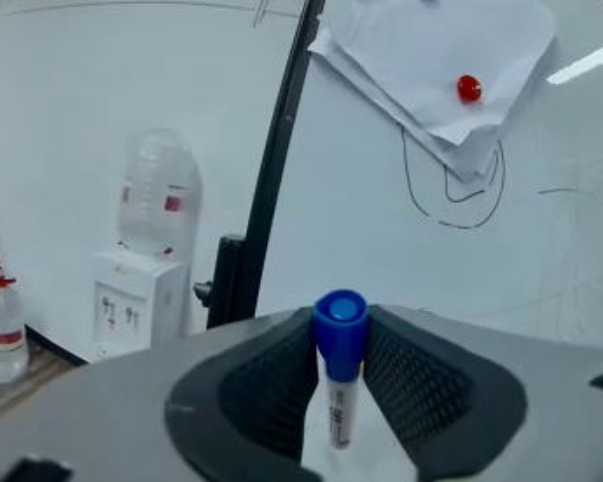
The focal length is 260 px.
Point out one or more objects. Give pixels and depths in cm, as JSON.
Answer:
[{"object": "marker", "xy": [336, 372], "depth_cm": 11.9}]

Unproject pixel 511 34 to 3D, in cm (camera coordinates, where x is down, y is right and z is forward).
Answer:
(-24.2, 25.6, 19.6)

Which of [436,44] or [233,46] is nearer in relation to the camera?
[436,44]

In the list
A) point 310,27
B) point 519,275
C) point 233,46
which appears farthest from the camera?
point 233,46

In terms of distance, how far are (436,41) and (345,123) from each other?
0.481 feet

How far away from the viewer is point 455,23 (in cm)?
20.1

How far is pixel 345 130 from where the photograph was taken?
0.728 feet

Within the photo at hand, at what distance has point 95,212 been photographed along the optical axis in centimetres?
119.4

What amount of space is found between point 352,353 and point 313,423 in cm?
20.7

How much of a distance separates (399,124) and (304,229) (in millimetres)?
133

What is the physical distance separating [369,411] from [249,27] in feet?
5.099

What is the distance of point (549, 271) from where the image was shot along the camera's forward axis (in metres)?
0.241

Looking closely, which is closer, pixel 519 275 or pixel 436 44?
pixel 436 44

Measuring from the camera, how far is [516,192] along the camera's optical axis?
229 mm

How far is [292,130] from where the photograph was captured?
0.223 meters

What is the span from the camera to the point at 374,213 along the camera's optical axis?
233 millimetres

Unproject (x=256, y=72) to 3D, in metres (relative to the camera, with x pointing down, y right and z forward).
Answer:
(-0.802, -0.241, 1.105)

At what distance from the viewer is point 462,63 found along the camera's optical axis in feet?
0.684
